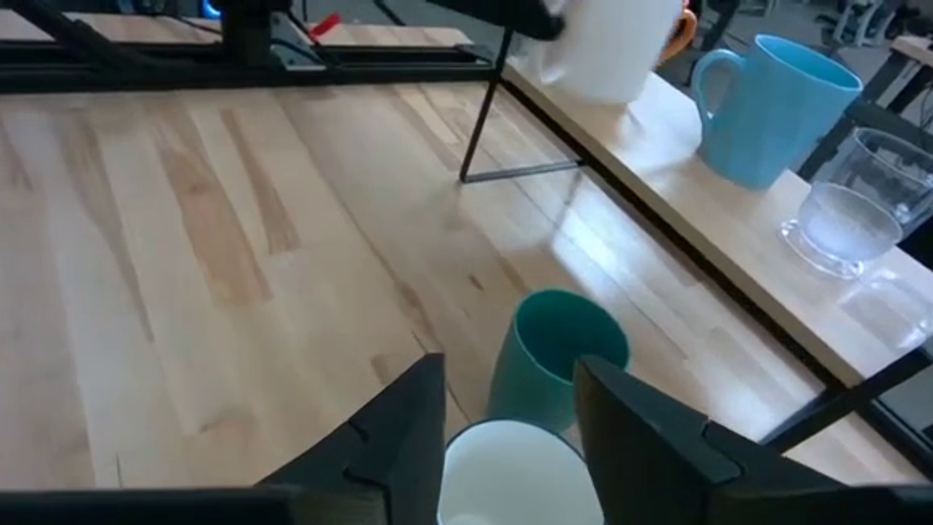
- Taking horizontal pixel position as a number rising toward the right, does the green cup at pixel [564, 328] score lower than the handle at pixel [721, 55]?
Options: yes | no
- yes
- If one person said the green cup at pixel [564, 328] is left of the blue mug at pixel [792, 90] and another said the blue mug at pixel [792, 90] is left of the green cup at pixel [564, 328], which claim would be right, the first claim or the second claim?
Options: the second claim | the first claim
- the first claim
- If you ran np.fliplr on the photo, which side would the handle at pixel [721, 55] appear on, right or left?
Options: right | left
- left
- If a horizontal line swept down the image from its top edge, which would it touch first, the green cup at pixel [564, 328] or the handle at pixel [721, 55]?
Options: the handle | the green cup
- the handle
